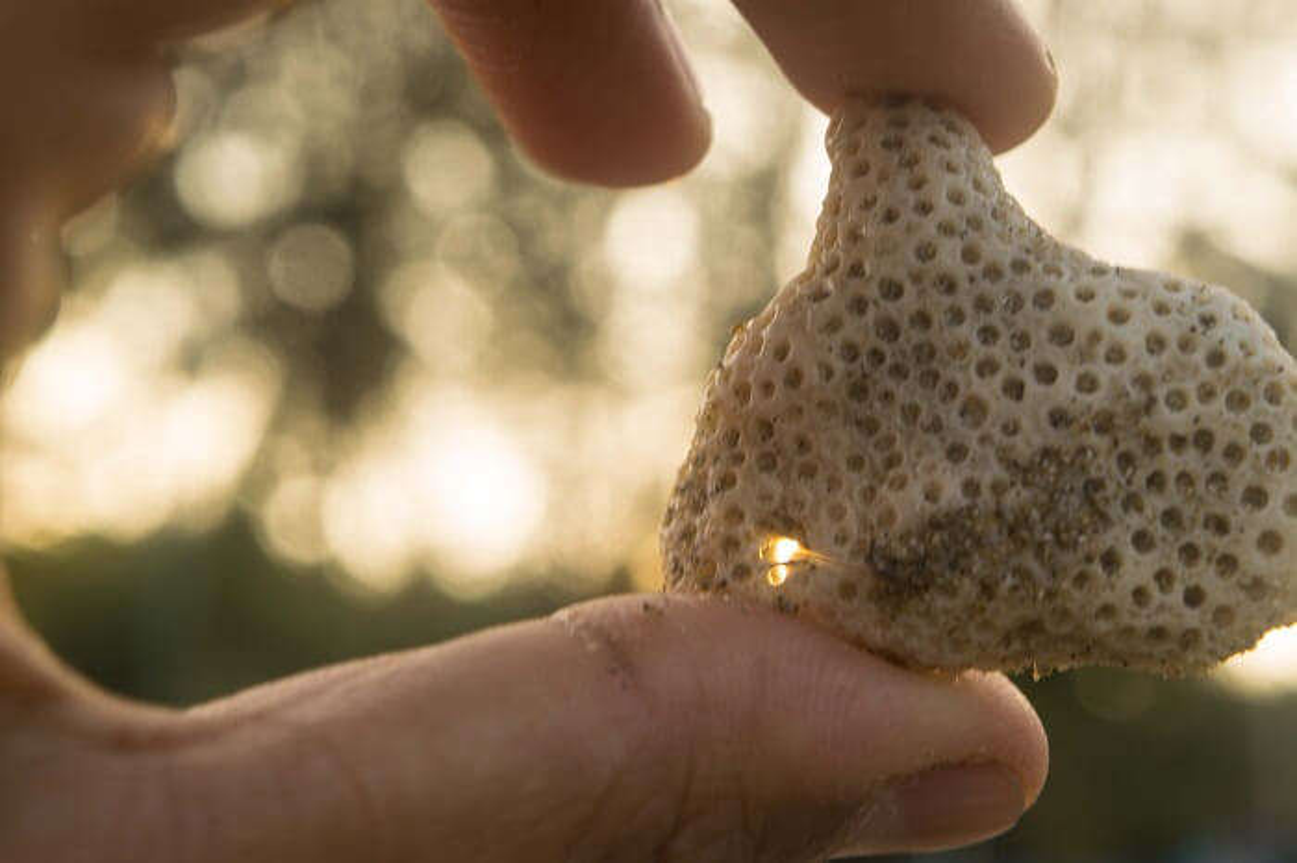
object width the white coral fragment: 1.8 in
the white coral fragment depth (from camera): 6.3 in
